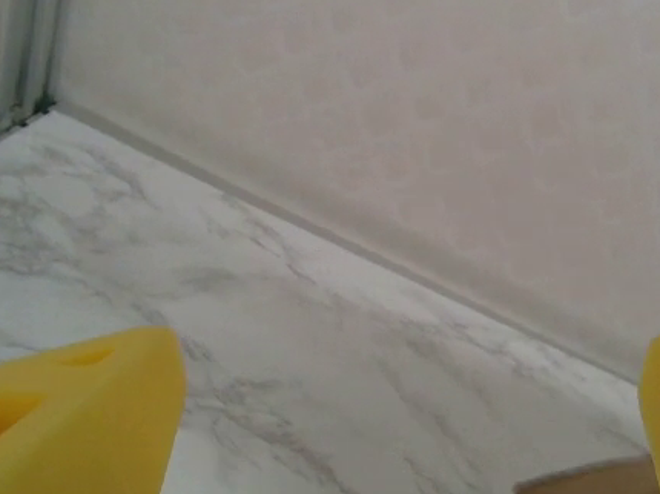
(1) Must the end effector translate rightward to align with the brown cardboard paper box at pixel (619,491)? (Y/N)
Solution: Y
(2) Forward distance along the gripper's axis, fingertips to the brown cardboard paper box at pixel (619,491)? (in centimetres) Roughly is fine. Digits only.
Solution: 4
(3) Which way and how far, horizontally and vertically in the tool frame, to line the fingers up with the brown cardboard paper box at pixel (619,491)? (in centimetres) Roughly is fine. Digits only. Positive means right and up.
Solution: 6, -10
